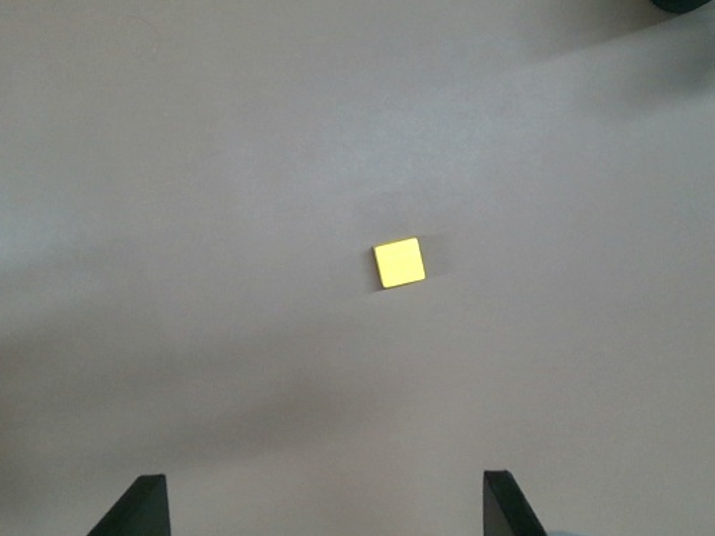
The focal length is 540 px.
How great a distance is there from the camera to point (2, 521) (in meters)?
0.690

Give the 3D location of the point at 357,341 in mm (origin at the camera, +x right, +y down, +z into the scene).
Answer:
(0, 94, 678)

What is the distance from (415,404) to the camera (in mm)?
687

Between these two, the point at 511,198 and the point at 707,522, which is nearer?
the point at 511,198

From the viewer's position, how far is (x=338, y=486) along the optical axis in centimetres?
69.5

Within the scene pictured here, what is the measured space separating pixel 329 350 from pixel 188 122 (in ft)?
1.074

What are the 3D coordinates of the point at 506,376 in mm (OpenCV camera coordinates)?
(193, 141, 686)

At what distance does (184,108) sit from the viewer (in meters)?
0.647

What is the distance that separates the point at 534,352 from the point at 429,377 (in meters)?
0.139

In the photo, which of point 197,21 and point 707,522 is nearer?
point 197,21

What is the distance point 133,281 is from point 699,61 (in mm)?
746

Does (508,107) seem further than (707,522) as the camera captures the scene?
No

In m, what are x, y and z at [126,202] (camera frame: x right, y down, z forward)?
(-0.282, -0.080, 0.656)

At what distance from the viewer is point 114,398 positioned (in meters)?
0.678

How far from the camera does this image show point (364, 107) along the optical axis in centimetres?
65.1

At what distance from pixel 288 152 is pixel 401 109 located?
14.6 centimetres

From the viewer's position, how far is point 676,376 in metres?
0.690

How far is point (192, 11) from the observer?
2.091ft

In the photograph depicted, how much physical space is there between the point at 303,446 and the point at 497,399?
25.9cm

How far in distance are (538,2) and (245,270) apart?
0.479 metres

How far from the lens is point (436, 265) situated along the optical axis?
67.1 cm
